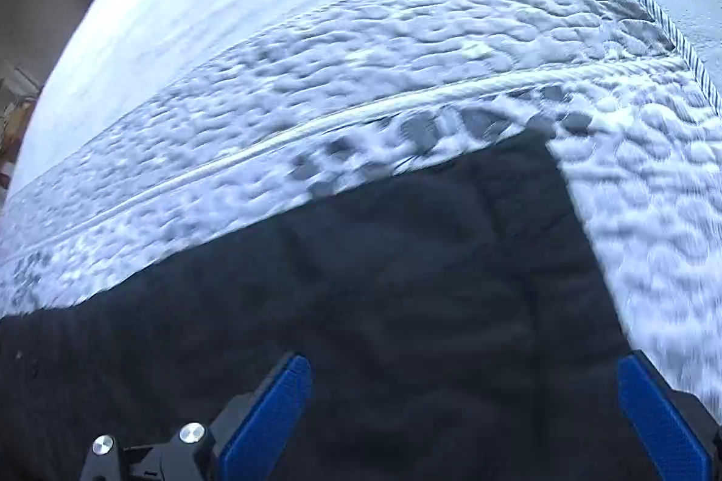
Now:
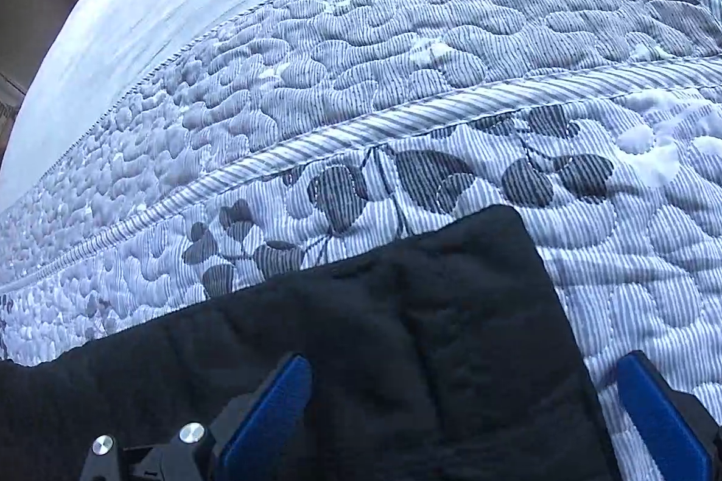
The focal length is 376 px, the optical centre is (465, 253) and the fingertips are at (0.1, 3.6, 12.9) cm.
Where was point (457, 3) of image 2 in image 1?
[492, 19]
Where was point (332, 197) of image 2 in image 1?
[416, 135]
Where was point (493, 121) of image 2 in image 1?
[520, 93]
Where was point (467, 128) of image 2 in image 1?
[505, 96]
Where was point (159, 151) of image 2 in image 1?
[248, 109]
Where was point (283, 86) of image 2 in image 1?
[369, 65]
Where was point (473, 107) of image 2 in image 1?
[508, 84]
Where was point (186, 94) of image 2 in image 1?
[271, 68]
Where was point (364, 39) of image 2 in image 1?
[428, 39]
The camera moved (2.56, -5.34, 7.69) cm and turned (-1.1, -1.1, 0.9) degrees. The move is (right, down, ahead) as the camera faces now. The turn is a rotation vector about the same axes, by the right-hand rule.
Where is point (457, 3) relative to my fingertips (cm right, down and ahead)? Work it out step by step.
Match in image 1: (492, 19)
Lens distortion: too large to triangulate
Depth ≈ 15.4 cm
Right of the camera ≈ -0.4 cm
Down from the camera ≈ -12.2 cm
From the fingertips = (right, down, depth) - fingertips = (-0.4, -12.2, 15.4) - (0.1, 3.6, 12.9) = (-0.5, -15.8, 2.5) cm
Between the fingers? no
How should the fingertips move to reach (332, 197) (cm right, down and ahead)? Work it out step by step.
Match in image 1: (416, 135)
Lens distortion: small
With the camera's turn undone = (416, 135) rotated by (1.1, 1.1, -0.9) degrees = (421, 128)
Disparity in x = 421 - 332 = 89 px
Pixels from centre = 421 - 465 = -44 px
Depth = (focal length · move right - pixels from centre · move ahead) / disparity = (376 · 2.56 - (-44) · 7.69) / 89 = (962.56 - (-338.36)) / 89 = 1300.92 / 89 = 14.6 cm
Right of the camera ≈ -5.5 cm
Down from the camera ≈ -2.3 cm
From the fingertips = (right, down, depth) - fingertips = (-5.5, -2.3, 14.6) - (0.1, 3.6, 12.9) = (-5.6, -5.9, 1.7) cm
Between the fingers? no
